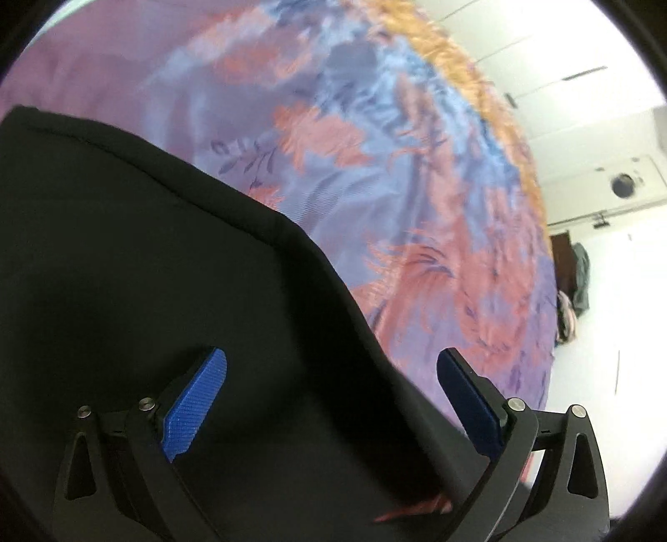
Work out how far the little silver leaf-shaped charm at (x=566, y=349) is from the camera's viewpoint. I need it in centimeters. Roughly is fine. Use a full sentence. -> No little silver leaf-shaped charm in view, so I can't say.
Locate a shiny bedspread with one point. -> (x=375, y=175)
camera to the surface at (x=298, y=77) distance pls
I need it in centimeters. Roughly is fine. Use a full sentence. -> In this image, the depth of the surface at (x=298, y=77) is roughly 16 centimetres.
